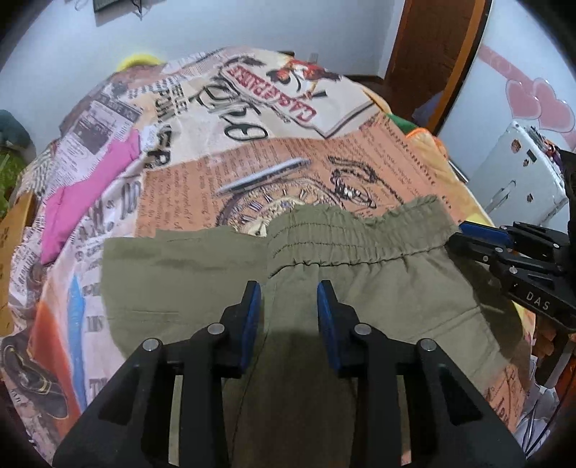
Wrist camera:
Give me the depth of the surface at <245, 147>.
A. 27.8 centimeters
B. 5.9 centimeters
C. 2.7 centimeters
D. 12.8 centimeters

A

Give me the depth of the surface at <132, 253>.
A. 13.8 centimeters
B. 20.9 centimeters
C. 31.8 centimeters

A

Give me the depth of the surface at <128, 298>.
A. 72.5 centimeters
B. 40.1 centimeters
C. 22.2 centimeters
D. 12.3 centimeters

D

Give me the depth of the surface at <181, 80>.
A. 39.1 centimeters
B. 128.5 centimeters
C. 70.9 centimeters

A

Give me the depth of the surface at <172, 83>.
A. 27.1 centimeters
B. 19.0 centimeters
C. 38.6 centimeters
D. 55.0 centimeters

C

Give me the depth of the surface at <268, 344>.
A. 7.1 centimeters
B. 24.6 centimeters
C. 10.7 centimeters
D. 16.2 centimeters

C

